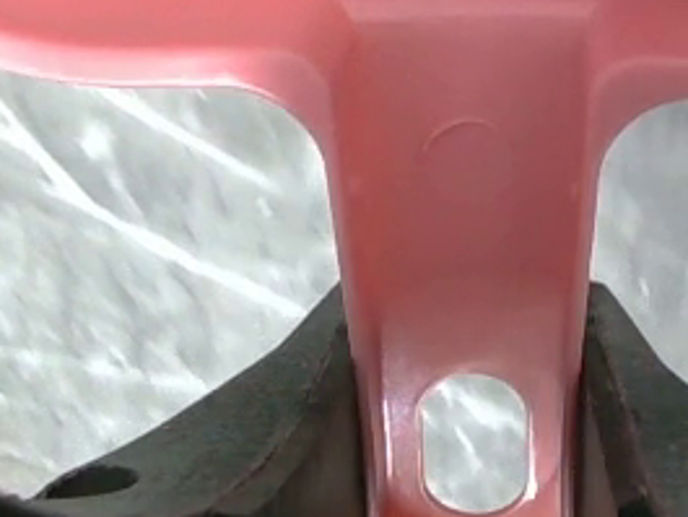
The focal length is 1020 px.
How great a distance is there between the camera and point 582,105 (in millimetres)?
92

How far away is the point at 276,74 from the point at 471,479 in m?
0.18

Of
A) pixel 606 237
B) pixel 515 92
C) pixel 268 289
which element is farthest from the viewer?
pixel 268 289

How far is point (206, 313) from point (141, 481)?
14.1 centimetres

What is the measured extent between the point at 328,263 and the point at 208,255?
0.02 metres

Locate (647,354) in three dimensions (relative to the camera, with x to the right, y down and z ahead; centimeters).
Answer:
(3.3, 1.1, 10.8)

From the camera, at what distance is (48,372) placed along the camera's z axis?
248 millimetres

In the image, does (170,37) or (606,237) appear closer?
(170,37)

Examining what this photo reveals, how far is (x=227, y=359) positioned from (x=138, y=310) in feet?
0.07

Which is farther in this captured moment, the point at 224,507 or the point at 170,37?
the point at 170,37

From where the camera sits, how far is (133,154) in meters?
0.19

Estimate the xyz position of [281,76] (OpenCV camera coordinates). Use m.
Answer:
(-0.005, -0.017, 0.094)

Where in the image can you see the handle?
[476,380]

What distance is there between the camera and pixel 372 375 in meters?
0.12

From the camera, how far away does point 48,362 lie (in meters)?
0.24

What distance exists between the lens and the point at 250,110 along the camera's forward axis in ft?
0.57

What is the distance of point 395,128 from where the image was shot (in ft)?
0.32

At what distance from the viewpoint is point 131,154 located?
187mm
